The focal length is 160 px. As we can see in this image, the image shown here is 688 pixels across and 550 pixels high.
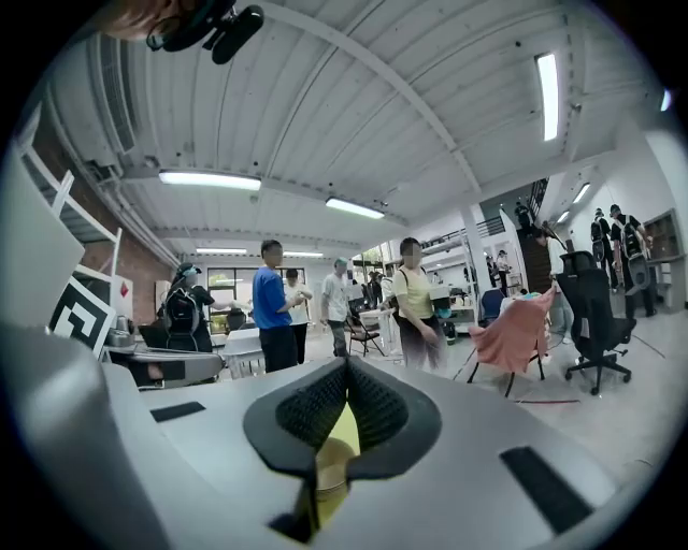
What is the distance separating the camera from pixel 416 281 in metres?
1.275

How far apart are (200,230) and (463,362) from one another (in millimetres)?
5550

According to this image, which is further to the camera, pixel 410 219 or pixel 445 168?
pixel 410 219

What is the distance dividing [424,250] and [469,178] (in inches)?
66.25

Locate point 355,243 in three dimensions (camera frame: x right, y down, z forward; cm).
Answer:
(28.4, -112.5, 530.3)

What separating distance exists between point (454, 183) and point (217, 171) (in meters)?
3.820

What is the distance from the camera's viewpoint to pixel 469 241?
114.57 inches

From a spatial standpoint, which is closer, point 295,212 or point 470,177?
point 470,177

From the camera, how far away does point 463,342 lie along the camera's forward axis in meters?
2.415

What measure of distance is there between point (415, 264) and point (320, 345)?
10.878 ft

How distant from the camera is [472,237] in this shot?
2857mm

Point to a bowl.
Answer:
(327, 462)

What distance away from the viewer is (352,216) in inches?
141.80

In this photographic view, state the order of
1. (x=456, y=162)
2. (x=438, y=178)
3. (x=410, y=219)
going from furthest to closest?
1. (x=410, y=219)
2. (x=438, y=178)
3. (x=456, y=162)

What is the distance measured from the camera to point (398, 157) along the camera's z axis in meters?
2.004

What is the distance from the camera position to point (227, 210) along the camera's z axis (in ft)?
8.462

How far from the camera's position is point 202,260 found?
13.687 feet

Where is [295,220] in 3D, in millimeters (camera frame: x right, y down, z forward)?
(-1164, -1277, 3467)
